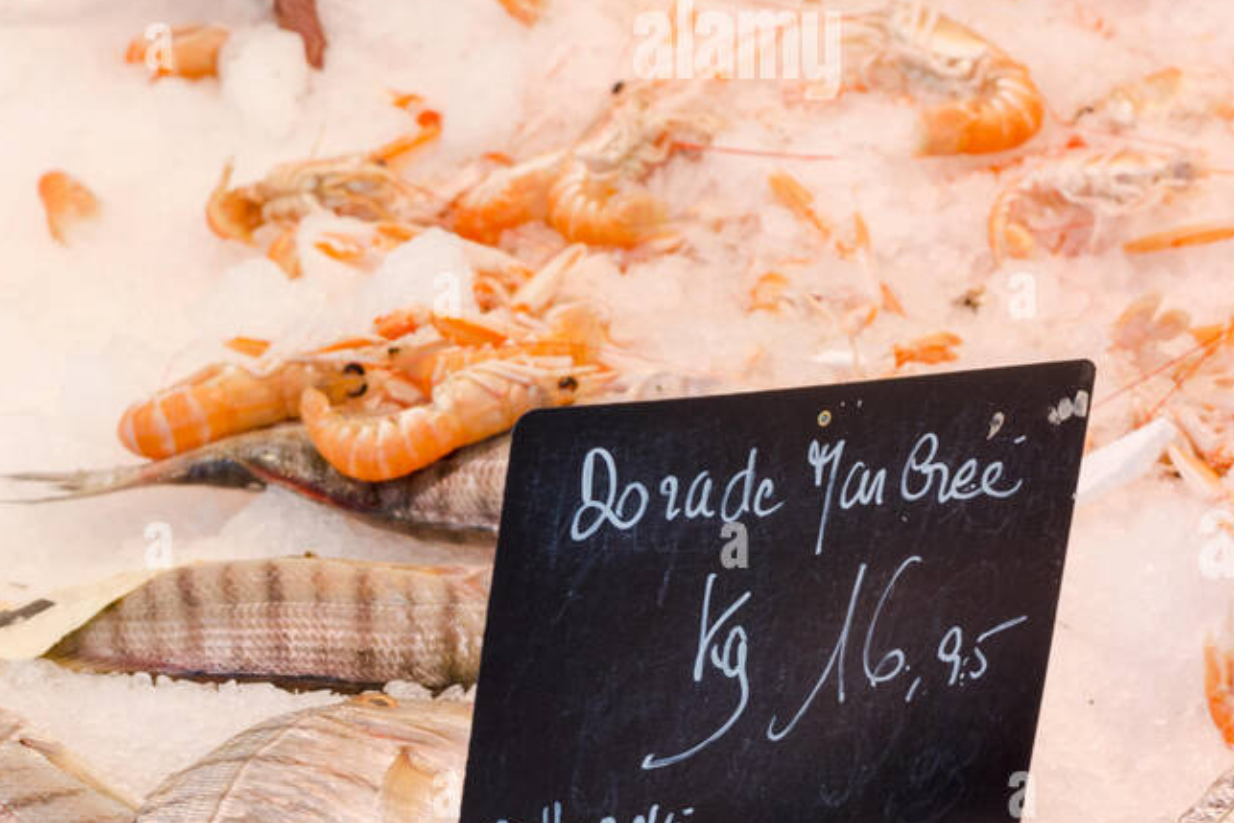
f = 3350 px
Identify the one closer to the camera: the whole fish located at (313, 474) or the black chalkboard sign located at (762, 653). the black chalkboard sign
Where along the depth axis is pixel (766, 681), counting from the camera? No need to be exact. 94 centimeters
From this vantage point, how far off is pixel (1083, 225)? No need to be exact. 132 centimeters
Can you tell how far pixel (43, 522) is from the camera? No need to be exact. 117 centimeters
Depth of pixel (663, 731) from the viewer? No need to be exact. 93 centimeters
How far is the whole fish located at (313, 474) located from pixel (1083, 225)? No need to be exact. 34 centimeters
